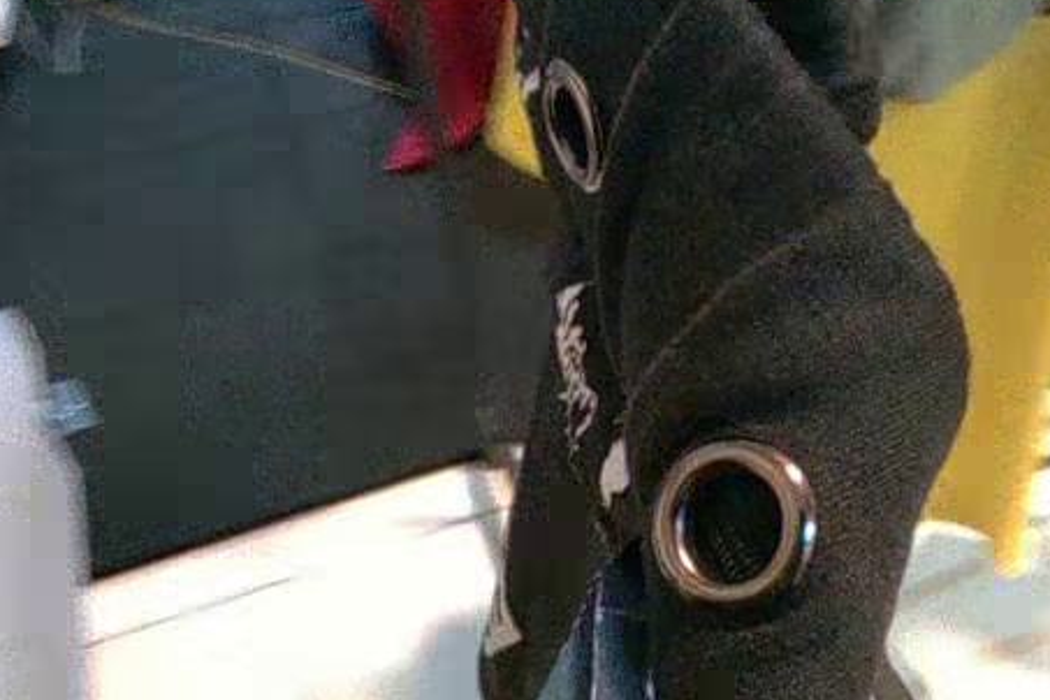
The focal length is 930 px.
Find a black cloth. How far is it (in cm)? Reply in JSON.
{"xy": [749, 283], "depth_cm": 7.1}
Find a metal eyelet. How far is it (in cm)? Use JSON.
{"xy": [569, 114], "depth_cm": 10.5}
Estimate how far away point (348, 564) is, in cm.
92.4
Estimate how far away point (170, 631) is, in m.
0.876
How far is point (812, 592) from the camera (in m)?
0.065
